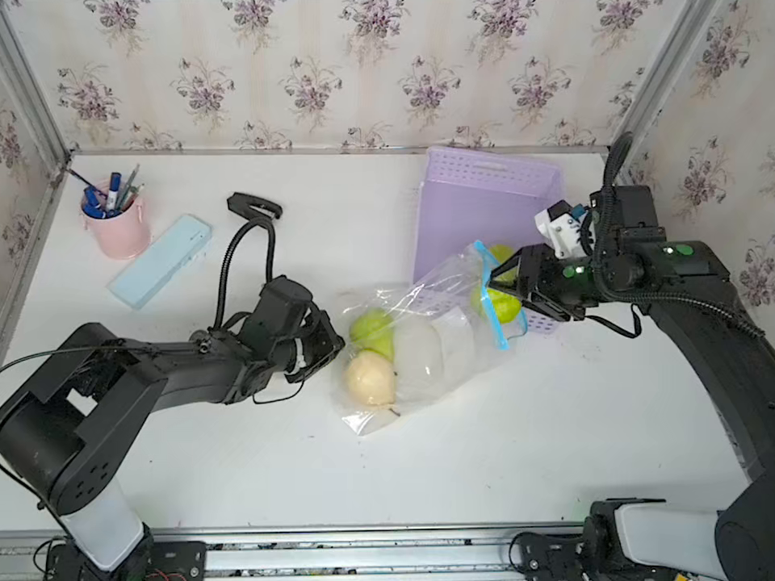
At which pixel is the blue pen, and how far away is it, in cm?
(115, 178), 101.7 cm
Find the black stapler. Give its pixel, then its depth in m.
(242, 205), 1.117 m
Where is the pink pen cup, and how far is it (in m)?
(127, 234), 1.028 m
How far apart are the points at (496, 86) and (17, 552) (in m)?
1.087
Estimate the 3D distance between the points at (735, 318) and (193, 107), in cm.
96.8
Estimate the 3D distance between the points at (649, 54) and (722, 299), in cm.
73.7
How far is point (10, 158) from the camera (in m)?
1.101
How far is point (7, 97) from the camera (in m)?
1.090
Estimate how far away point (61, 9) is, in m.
1.018
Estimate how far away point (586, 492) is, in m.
0.821
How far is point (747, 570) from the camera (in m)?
0.439
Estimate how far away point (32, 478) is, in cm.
45.6
